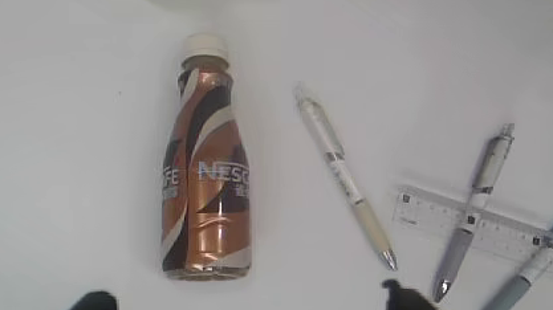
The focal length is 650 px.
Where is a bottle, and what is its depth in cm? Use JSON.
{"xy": [204, 170], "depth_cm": 40.4}
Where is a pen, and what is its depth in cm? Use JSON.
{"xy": [313, 114], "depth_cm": 47.2}
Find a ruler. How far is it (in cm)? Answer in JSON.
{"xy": [508, 239], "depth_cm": 47.9}
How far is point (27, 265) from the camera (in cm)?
43.0
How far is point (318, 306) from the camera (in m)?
0.45
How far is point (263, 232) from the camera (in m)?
0.46
